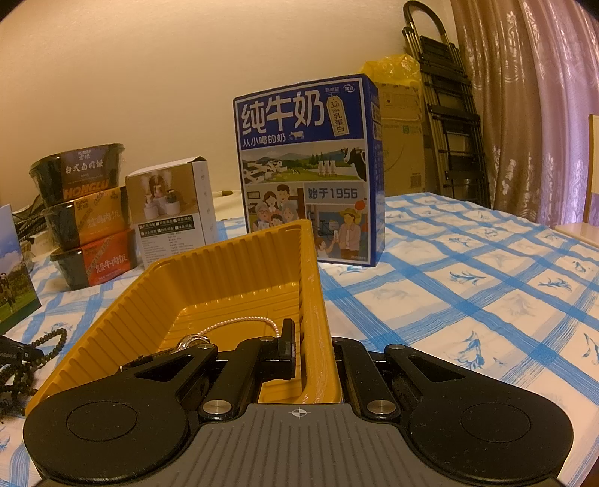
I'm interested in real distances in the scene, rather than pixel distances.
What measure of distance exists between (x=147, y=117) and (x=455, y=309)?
1.337 m

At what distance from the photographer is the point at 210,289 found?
1.097 ft

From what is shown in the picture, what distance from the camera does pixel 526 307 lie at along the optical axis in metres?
0.250

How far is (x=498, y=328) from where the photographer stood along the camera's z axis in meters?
0.229

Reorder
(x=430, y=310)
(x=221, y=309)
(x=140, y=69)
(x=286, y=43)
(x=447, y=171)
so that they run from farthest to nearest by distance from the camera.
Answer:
(x=447, y=171)
(x=286, y=43)
(x=140, y=69)
(x=221, y=309)
(x=430, y=310)

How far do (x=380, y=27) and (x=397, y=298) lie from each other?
168.1 centimetres

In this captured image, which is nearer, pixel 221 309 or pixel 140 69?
pixel 221 309

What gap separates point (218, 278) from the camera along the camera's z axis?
1.090 ft

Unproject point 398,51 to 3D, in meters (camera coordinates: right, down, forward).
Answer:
(0.595, -1.230, 1.248)

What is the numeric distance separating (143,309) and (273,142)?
306 millimetres

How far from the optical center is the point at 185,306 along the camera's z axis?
0.335m

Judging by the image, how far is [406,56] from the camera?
1.077 metres

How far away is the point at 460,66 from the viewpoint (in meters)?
1.280

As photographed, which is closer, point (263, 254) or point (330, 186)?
point (263, 254)

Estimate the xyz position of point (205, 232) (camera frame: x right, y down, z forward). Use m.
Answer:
(-0.163, -0.046, 0.472)

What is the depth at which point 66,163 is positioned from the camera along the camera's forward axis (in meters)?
0.340

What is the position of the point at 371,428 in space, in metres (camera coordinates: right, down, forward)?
(0.015, 0.036, 0.049)

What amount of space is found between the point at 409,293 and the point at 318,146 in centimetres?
23.8

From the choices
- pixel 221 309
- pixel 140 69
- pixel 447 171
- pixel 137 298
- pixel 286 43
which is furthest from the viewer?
pixel 447 171

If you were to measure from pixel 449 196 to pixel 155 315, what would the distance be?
1562mm

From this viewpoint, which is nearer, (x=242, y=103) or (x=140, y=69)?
(x=242, y=103)

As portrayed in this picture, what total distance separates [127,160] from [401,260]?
1223 millimetres

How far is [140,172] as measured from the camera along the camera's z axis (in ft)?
1.374
